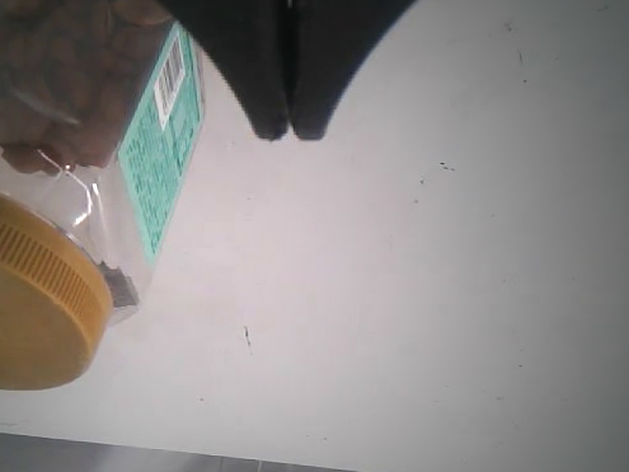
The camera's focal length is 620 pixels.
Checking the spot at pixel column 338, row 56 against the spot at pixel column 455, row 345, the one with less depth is the spot at pixel column 338, row 56.
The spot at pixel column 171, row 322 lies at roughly 0.481 m from the camera.
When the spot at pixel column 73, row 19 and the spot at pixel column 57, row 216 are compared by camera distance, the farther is the spot at pixel column 73, row 19.
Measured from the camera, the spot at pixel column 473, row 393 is 0.511 m away.
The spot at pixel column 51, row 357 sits 0.200 m from the camera.
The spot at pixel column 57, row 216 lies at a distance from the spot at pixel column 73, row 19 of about 0.078 m.
